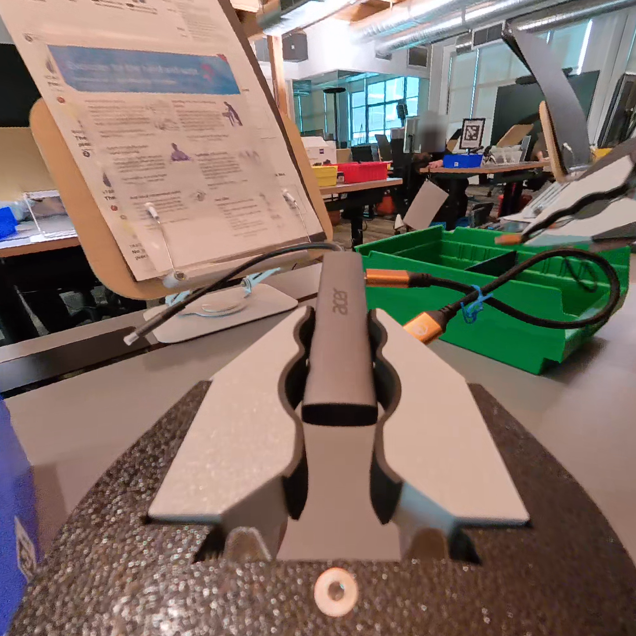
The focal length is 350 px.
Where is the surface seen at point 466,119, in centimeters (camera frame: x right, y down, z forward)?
(173.4, -224.4, 421.5)

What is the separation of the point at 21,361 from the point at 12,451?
0.301 m

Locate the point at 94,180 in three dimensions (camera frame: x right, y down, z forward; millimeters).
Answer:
(-244, -147, 424)

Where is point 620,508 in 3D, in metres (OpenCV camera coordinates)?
(0.207, 0.131, 0.216)

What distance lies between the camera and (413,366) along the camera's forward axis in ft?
0.326

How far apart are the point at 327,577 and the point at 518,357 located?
1.286ft

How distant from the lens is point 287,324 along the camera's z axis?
12.2cm

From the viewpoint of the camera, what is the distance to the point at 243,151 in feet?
1.745

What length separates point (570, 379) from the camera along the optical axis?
35.3cm

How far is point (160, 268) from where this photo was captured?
1.391 ft

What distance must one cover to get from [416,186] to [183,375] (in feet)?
12.833

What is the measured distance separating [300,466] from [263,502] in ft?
0.037

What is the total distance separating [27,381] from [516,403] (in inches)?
21.78

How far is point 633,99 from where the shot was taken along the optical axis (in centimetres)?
182.3

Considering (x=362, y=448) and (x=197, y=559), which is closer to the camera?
(x=197, y=559)

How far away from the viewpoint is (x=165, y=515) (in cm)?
6.2

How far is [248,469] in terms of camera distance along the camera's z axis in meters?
0.070

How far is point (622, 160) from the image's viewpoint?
0.318 m

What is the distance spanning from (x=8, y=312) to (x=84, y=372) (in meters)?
0.401
